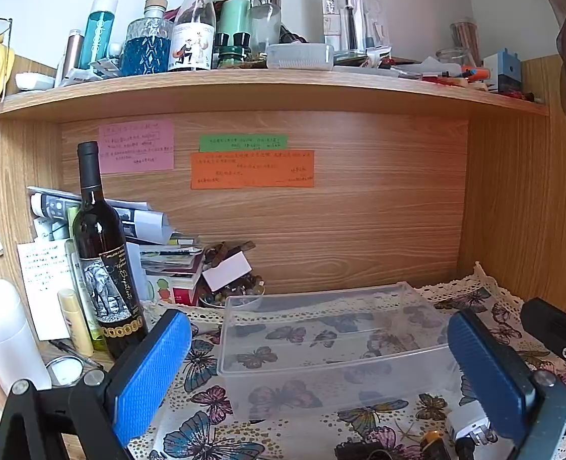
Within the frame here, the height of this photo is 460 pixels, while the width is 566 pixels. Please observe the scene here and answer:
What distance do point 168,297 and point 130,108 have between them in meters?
0.273

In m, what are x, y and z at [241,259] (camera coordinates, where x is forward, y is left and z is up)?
(0.470, 0.064, -0.045)

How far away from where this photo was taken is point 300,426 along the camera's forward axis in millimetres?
267

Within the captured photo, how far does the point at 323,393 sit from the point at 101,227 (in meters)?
0.303

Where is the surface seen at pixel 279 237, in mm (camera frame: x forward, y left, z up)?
(539, 7, -12)

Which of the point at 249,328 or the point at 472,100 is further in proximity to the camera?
the point at 249,328

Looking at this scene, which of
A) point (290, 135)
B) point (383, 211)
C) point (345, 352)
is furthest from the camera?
point (383, 211)

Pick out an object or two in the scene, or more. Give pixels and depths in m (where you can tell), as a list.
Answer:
- white flask (3, 331)
- wine bottle (102, 256): 0.321 m
- shelf (270, 90)
- clear plastic box (320, 341)
- butterfly cloth (198, 442): 0.244 m

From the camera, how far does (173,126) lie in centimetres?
47.2

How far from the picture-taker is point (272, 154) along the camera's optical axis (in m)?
0.501

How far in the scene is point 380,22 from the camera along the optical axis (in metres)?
0.423

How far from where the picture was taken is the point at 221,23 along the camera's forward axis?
0.377 metres

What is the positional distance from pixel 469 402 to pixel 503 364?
11.54 inches

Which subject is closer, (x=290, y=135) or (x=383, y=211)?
(x=290, y=135)

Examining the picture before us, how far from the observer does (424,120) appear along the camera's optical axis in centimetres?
50.6

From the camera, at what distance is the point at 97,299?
12.89 inches

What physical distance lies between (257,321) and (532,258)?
44.7cm

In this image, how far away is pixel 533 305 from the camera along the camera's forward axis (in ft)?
0.361
